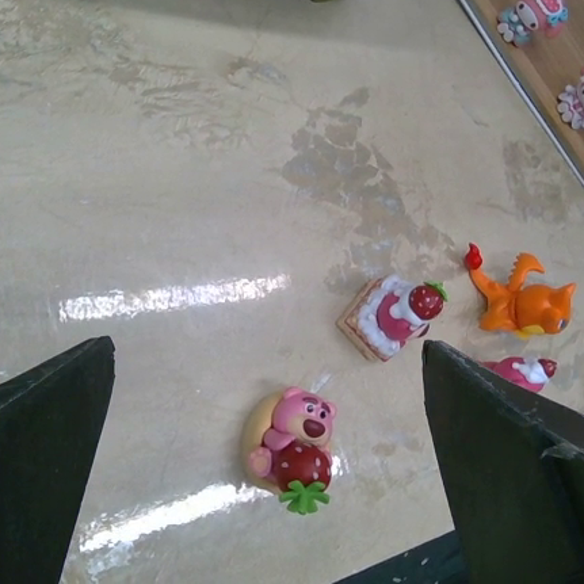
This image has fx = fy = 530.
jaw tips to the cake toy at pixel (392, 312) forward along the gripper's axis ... 11.5 centimetres.
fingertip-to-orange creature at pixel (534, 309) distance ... 30.0 centimetres.
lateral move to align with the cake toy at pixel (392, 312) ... 7.0 centimetres to the right.
